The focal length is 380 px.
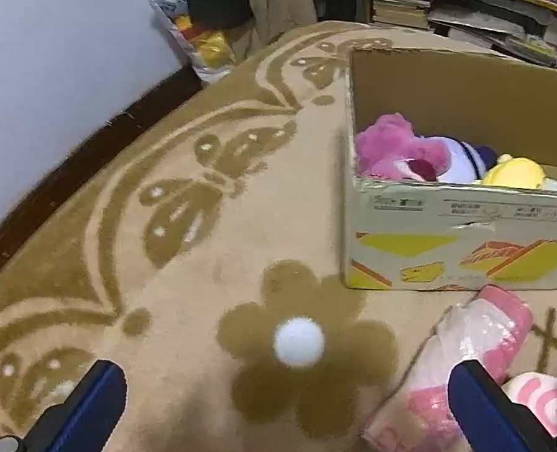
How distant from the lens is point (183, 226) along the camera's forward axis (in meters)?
0.328

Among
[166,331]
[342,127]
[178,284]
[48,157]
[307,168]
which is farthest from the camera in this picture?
[48,157]

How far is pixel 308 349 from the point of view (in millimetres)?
236

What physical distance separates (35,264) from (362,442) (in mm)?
324

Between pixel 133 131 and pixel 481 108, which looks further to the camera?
pixel 133 131

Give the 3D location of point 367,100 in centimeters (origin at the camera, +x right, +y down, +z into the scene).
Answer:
(7.1, -10.3, 29.6)

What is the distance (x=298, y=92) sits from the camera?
450 millimetres

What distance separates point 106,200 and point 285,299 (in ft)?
0.710

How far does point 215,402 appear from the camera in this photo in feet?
0.707

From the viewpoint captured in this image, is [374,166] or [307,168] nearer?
[374,166]

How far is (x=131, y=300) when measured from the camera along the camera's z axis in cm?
28.8

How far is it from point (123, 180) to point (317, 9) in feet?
3.317

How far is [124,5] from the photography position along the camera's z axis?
3.212 feet

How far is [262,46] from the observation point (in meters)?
1.159

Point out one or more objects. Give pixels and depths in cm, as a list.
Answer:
- fuzzy pink plush toy [396, 149]: 23.7 cm
- tan flower-patterned carpet [181, 320]: 25.6 cm
- round yellow plush [517, 171]: 23.8 cm
- white-and-purple plush [464, 159]: 26.1 cm

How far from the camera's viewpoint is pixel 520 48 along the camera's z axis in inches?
36.56

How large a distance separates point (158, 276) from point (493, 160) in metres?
0.285

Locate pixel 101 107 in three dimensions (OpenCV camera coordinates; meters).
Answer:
(-0.564, -0.386, 1.097)
